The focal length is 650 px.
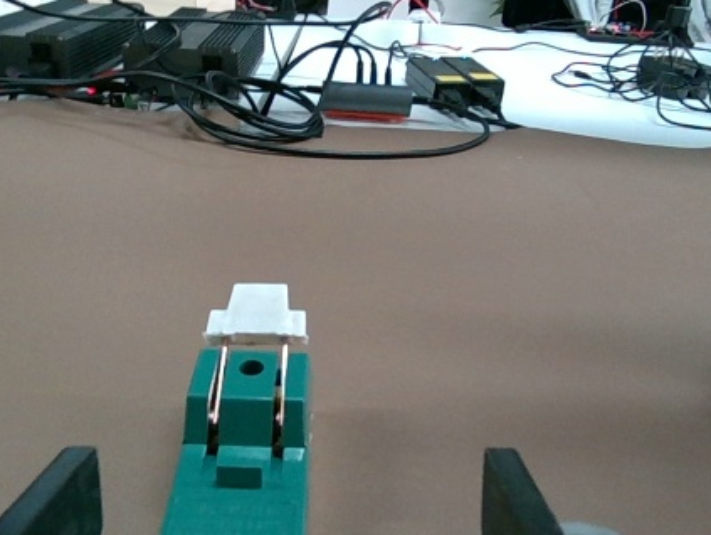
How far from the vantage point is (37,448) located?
0.258 meters

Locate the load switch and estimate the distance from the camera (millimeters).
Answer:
(234, 508), 201 millimeters

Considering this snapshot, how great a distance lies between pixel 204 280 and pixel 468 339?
0.152 meters

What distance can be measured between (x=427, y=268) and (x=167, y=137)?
0.294 meters

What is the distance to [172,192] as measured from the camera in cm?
47.2

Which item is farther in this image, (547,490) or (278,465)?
(547,490)

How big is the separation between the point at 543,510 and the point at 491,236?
1.103ft

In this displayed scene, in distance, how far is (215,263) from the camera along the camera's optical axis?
15.41 inches

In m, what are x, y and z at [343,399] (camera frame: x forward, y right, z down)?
(0.296, -0.005, 0.059)

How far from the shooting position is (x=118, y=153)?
530 millimetres

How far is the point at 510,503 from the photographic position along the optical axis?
12.8cm

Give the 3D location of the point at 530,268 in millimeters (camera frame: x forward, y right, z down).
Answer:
(412, 110, 0)

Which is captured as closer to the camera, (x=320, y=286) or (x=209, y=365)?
(x=209, y=365)

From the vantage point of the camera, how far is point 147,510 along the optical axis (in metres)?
0.237

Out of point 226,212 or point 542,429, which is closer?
point 542,429

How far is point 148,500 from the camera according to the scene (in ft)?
0.789

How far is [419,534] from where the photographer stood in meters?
0.237

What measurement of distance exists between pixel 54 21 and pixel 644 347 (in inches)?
27.82
